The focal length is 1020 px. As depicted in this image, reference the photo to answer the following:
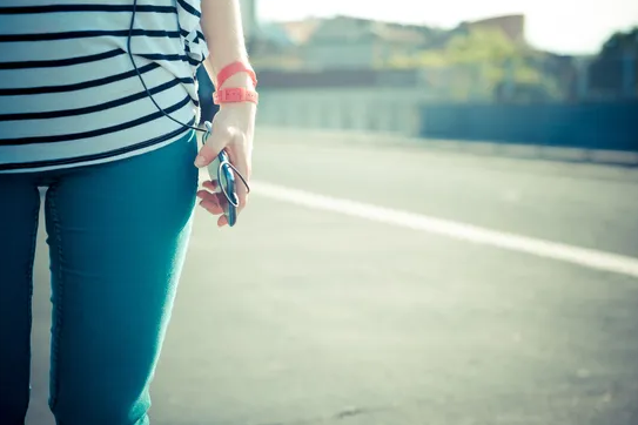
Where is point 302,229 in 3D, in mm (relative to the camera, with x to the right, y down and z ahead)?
(-139, 144, 8634)

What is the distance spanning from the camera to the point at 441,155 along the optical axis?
2031 cm

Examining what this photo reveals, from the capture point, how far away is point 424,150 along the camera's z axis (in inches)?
878

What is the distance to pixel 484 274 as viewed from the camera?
6.40 m

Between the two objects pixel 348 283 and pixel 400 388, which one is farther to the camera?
pixel 348 283

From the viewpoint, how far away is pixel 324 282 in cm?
610

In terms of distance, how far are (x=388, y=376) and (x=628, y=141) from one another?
62.1 feet

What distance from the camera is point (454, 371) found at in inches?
162

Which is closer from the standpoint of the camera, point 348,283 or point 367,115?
point 348,283

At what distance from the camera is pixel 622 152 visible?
70.0ft

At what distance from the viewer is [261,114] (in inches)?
2185

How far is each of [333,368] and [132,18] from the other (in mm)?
2587

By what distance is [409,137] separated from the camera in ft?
96.4

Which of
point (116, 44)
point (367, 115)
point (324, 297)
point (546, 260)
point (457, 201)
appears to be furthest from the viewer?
point (367, 115)

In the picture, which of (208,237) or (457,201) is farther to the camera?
(457,201)

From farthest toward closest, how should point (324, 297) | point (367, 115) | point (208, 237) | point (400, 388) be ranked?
point (367, 115) > point (208, 237) > point (324, 297) > point (400, 388)

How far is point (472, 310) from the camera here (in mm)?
5308

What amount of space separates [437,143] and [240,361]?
823 inches

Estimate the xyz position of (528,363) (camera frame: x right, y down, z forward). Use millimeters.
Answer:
(873, 630, 4245)

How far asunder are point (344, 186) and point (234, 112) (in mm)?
10946

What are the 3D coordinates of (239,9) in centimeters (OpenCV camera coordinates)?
(-16, -40, 200)

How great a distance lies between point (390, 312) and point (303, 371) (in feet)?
3.97

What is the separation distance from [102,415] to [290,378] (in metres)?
2.26
